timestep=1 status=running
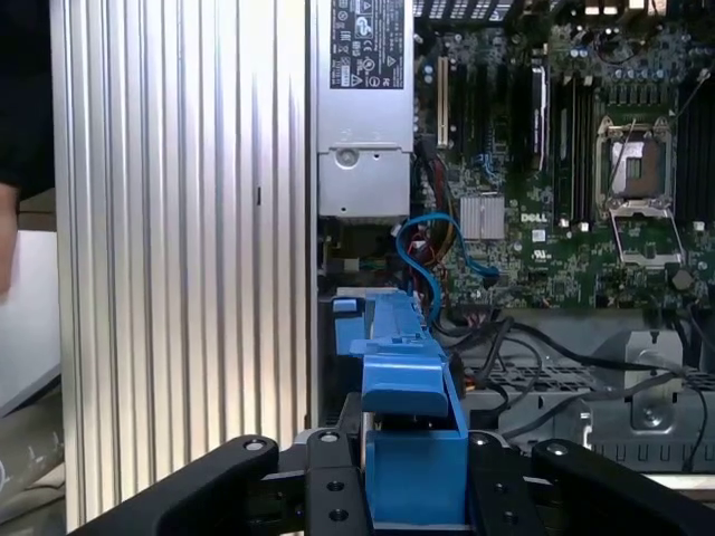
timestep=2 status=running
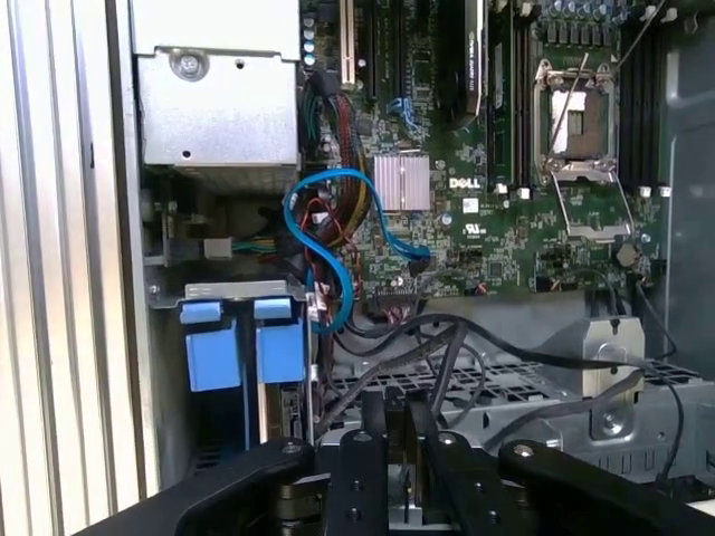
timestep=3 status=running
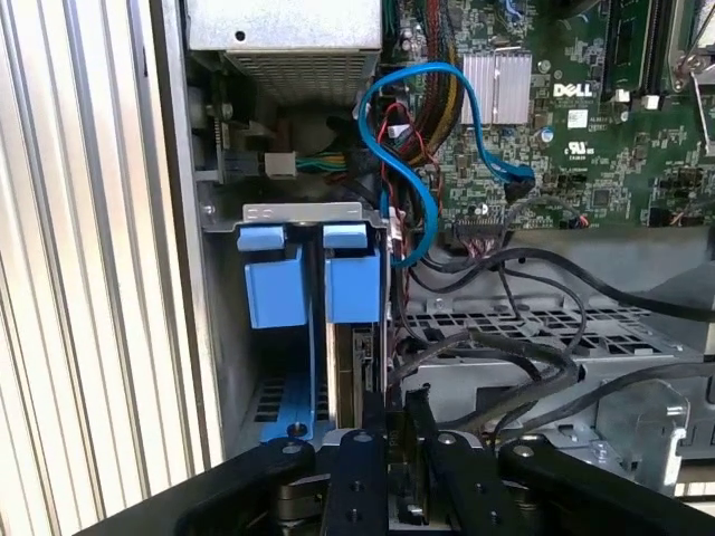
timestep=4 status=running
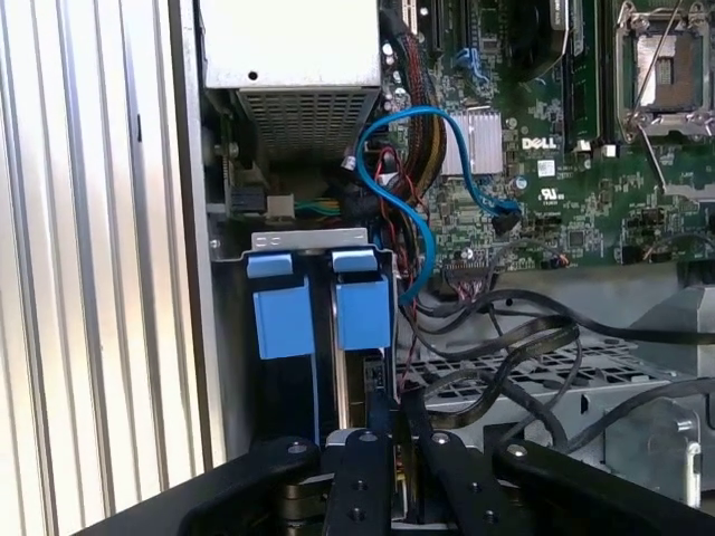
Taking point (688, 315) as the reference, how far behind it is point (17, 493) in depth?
42mm

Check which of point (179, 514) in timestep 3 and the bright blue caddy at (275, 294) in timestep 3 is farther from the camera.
the bright blue caddy at (275, 294) in timestep 3

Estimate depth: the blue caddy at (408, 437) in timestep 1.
108mm

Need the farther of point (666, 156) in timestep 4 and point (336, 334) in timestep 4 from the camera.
point (666, 156) in timestep 4

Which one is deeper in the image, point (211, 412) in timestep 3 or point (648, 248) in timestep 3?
point (648, 248) in timestep 3

